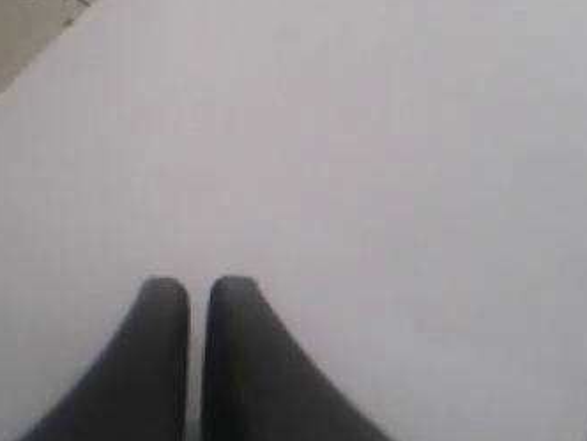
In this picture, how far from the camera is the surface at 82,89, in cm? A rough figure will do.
About 14 centimetres from the camera.

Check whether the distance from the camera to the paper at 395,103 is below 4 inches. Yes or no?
No

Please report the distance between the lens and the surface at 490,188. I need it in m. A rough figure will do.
Somewhere near 0.15 metres.

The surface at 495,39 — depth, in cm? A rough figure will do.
It's about 17 centimetres away.

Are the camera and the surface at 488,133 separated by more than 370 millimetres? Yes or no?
No

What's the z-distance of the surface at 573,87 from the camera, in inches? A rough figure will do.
Maybe 7 inches.

